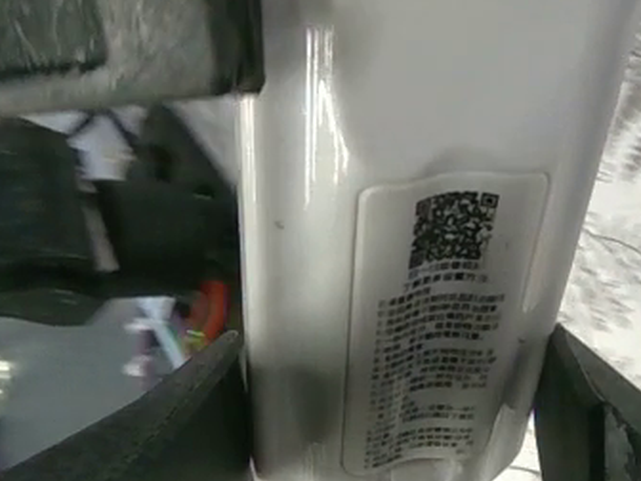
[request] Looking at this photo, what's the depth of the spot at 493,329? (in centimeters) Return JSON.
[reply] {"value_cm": 11.3}
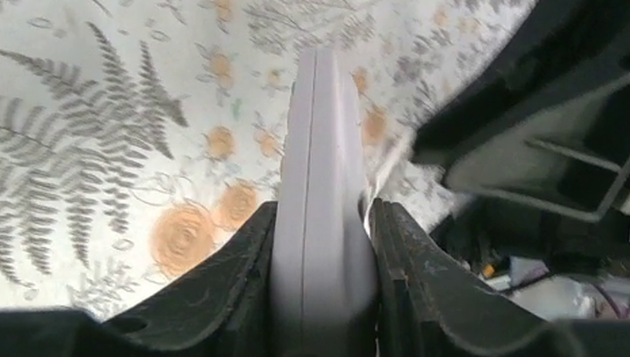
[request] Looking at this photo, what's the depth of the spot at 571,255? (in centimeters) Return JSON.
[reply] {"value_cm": 51.2}
